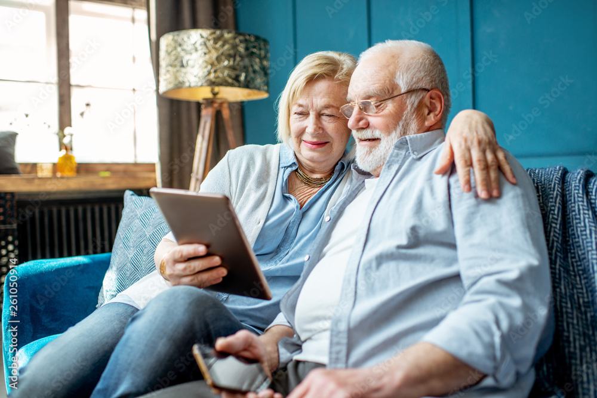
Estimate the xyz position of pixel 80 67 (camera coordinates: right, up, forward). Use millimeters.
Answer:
(-1554, 938, 3289)

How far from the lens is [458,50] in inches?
80.7

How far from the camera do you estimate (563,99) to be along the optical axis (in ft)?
5.49

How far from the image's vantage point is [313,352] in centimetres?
94

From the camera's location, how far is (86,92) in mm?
3312

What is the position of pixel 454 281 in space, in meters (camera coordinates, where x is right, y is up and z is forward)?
(0.29, -0.15, 0.86)

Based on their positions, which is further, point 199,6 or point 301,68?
point 199,6

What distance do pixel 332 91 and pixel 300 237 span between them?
0.45 metres

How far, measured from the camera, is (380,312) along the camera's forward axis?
0.86 metres

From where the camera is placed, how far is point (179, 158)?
11.0 feet

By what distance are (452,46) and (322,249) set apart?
1.41 m

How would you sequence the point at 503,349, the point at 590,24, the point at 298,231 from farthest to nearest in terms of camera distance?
the point at 590,24
the point at 298,231
the point at 503,349

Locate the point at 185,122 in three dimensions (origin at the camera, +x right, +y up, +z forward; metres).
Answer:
(-0.82, 0.55, 3.34)

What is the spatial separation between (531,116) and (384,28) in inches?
39.5

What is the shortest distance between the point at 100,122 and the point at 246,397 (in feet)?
10.2

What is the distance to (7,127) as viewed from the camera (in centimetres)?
304

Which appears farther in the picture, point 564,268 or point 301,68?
point 301,68

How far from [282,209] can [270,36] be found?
2.38 m

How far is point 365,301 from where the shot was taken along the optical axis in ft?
2.85

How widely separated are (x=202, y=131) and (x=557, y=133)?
180cm

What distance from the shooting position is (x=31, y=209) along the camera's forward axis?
9.38ft

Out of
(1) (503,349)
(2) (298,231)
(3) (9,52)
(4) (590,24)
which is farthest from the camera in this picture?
(3) (9,52)

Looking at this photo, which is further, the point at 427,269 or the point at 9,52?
the point at 9,52
